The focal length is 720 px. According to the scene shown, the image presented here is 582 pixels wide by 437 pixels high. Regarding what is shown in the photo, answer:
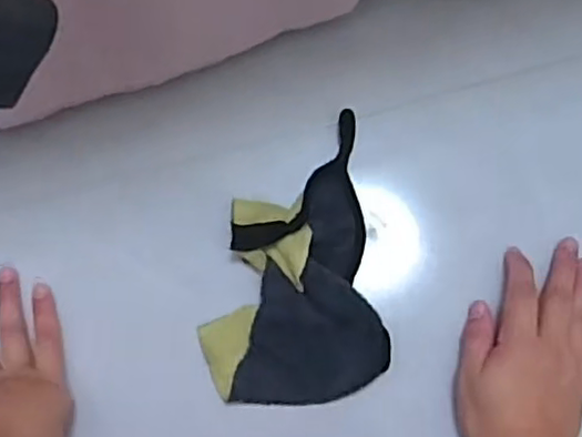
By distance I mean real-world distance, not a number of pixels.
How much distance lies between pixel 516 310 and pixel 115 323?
281 mm

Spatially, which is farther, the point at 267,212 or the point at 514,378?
the point at 267,212

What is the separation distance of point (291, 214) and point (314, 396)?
0.129 m

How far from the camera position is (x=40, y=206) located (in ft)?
1.741

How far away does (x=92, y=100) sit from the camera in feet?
1.745

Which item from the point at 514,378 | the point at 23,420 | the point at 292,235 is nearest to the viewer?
the point at 23,420

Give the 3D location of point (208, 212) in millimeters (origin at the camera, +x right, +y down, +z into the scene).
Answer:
(-60, -5, 528)

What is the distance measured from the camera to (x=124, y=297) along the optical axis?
1.704 ft

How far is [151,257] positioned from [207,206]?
0.055 m

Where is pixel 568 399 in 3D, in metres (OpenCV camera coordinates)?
(0.180, 0.118, 0.464)

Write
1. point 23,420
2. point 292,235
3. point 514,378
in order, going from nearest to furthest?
point 23,420
point 514,378
point 292,235

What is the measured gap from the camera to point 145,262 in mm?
523

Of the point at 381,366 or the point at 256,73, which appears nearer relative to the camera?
the point at 381,366

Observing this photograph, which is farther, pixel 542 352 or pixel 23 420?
pixel 542 352

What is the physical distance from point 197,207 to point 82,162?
3.65 inches

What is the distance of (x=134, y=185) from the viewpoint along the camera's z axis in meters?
0.530

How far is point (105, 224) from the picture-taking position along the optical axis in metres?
0.528

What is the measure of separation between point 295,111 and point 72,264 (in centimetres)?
20.0

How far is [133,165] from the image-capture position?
0.533 meters

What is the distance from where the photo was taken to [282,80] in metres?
0.548

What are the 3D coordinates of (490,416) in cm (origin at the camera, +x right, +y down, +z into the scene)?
(12.8, 12.7, 46.0)

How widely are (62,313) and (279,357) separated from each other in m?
0.161

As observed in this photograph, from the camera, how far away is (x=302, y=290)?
50.9 cm
